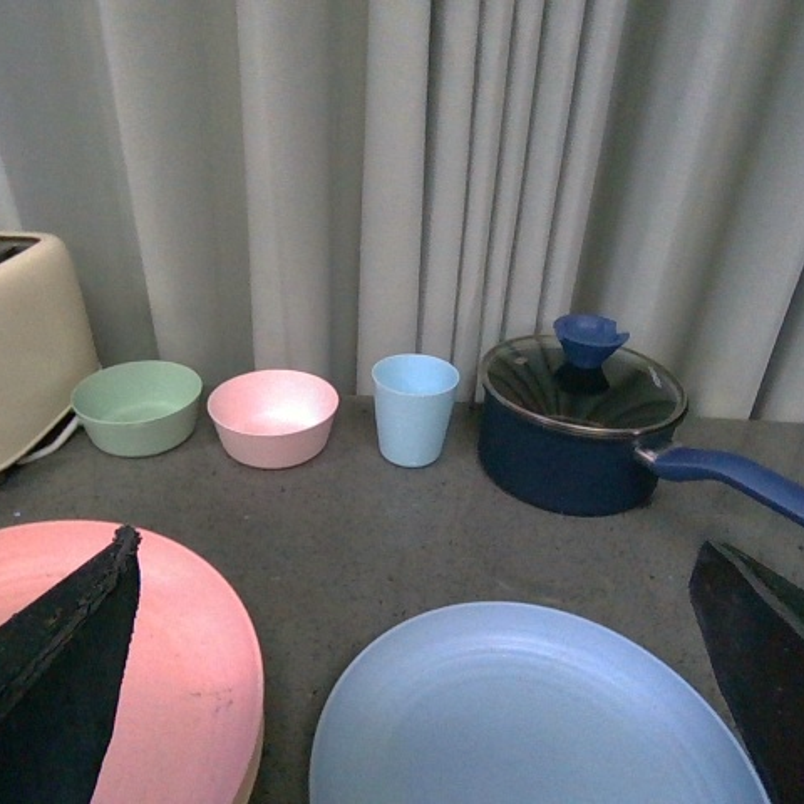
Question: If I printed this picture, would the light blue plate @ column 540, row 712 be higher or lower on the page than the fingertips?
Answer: lower

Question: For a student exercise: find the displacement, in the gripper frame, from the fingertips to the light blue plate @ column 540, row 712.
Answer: 9.7 cm right, then 26.9 cm down, then 16.6 cm forward

